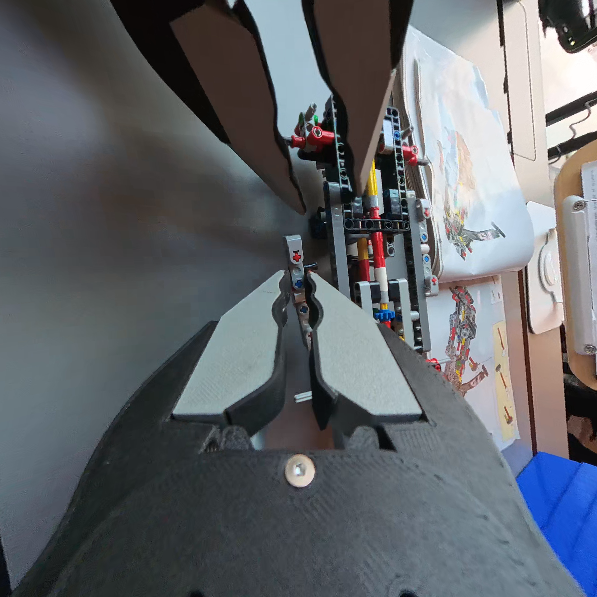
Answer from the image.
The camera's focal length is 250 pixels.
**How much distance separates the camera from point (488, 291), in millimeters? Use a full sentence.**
The estimated depth of point (488, 291) from the camera is 338 millimeters.

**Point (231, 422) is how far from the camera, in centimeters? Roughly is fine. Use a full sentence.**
In this image, the depth of point (231, 422) is roughly 6 centimeters.

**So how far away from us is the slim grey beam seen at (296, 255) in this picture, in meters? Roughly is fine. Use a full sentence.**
In this image, the depth of the slim grey beam seen at (296, 255) is roughly 0.14 meters.

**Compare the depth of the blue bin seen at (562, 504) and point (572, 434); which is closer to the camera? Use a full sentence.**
Of the blue bin seen at (562, 504) and point (572, 434), the one in front from the camera's view is the blue bin seen at (562, 504).

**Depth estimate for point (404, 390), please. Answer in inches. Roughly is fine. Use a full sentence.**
Looking through the camera, point (404, 390) is about 3 inches away.

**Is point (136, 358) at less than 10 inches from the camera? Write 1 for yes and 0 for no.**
1

